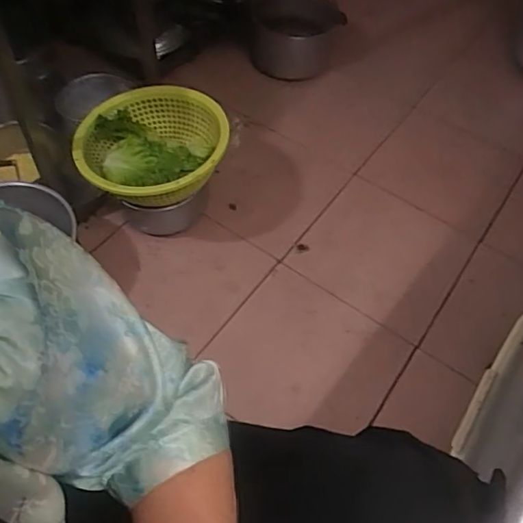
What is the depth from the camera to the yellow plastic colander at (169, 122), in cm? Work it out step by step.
Edges: (71, 146), (228, 146)
Physical size parallel to the image plane: about 37.5 cm
Size in pixels = 228 - 71 = 157 px
Focal length: about 520 px
Distance = focal length * physical size / size in pixels = 520 * 37.5 / 157 = 124.2 cm
